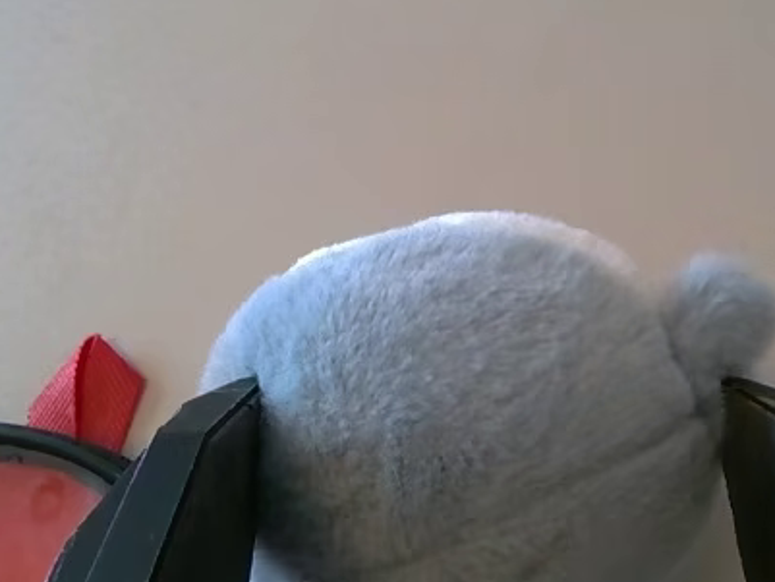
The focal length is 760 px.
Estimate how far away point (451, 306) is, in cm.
11.9
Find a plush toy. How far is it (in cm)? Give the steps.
Position in the image: (462, 422)
Opposite edges: (261, 494), (720, 388)
Size in the image = sqrt((720 - 261)^2 + (494 - 388)^2) = 471 px
Actual size: about 7.5 cm
Depth = focal length * actual size / size in the image = 760 * 7.5 / 471 = 12.1 cm
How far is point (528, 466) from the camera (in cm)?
11.8
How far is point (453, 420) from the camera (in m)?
0.116
